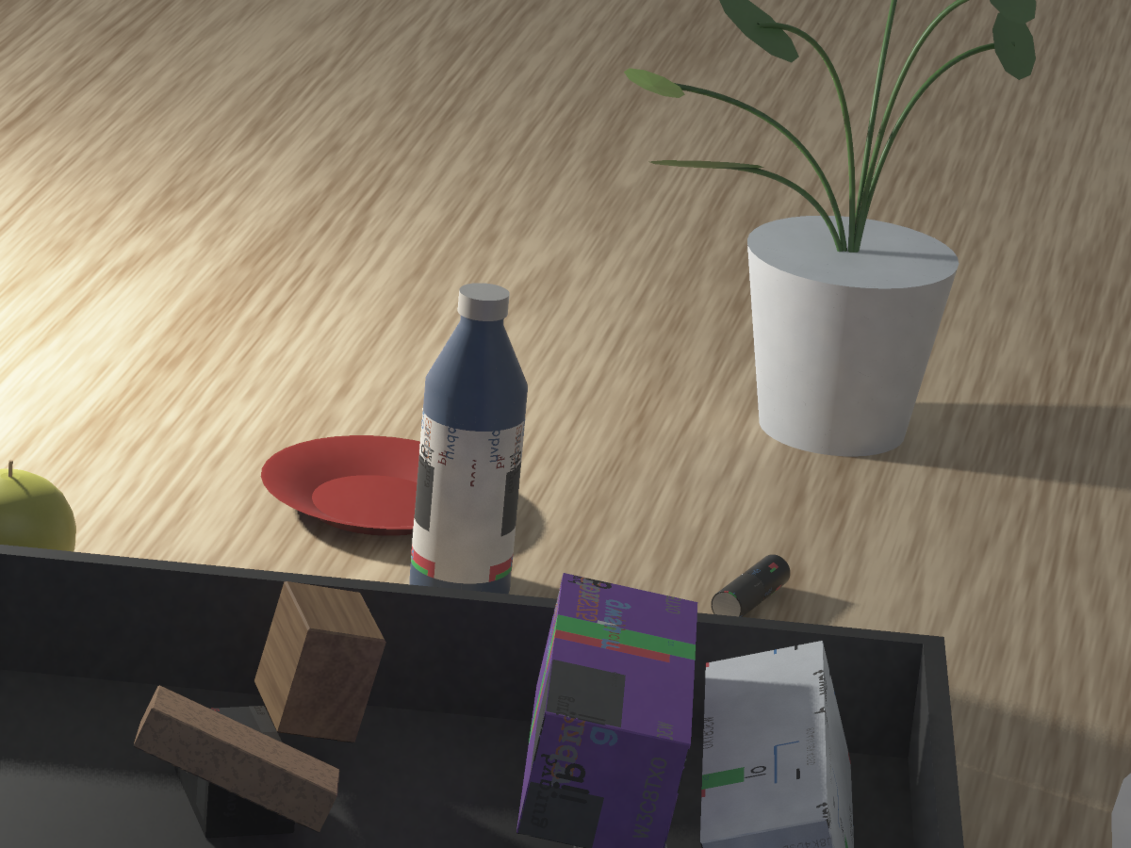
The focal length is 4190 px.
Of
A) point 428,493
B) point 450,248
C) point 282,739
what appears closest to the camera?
point 282,739

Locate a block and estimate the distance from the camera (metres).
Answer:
[319,661], 2.253 metres

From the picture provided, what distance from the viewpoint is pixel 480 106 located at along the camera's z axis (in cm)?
345.3

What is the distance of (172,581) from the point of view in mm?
2363

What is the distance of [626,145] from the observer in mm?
3391

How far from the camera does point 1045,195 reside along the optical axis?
3366 millimetres

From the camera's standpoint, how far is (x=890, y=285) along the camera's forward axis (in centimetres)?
275.1

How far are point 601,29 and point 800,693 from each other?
5.019 feet

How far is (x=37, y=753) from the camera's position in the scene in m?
2.295

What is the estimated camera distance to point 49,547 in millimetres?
2453

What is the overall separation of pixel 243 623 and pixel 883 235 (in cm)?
66.3

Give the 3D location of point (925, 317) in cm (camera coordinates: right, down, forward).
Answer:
(23.8, -7.1, 277.5)

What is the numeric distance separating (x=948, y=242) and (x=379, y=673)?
38.92 inches

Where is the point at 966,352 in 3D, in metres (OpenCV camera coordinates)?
(0.288, -0.051, 3.014)

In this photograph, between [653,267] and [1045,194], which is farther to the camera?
[1045,194]

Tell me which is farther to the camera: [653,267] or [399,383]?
[653,267]

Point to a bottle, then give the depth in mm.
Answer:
(470,452), 2493 mm

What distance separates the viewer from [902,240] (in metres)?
2.836

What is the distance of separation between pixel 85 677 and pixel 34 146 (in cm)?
95.5
